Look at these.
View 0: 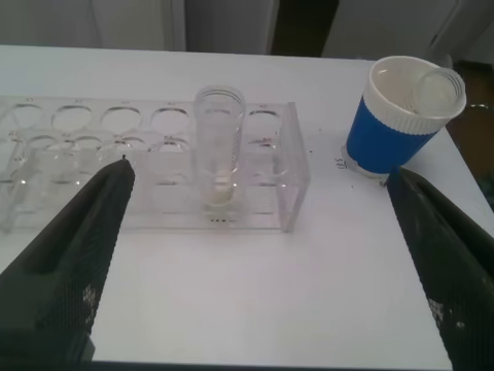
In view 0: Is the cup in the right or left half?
right

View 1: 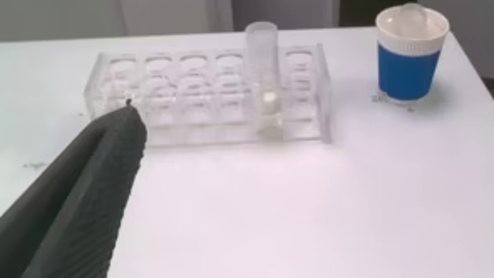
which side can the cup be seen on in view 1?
right

